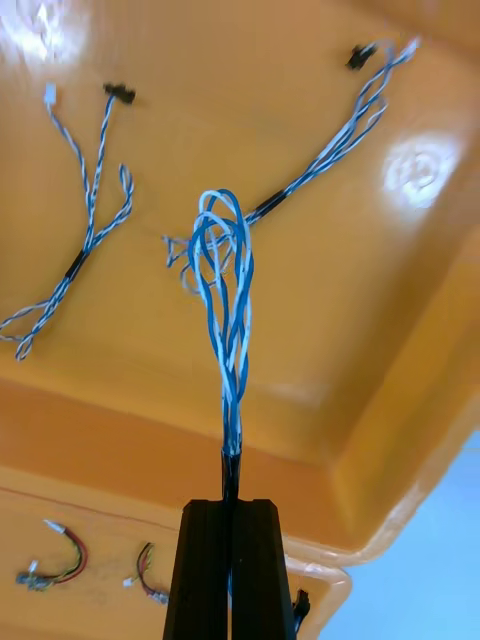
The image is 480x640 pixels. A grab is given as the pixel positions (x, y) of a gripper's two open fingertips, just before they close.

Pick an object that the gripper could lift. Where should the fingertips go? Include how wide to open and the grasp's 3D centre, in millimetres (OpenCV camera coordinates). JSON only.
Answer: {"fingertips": [[202, 317], [276, 342]], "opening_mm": 46, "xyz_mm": [5, 6, 225]}

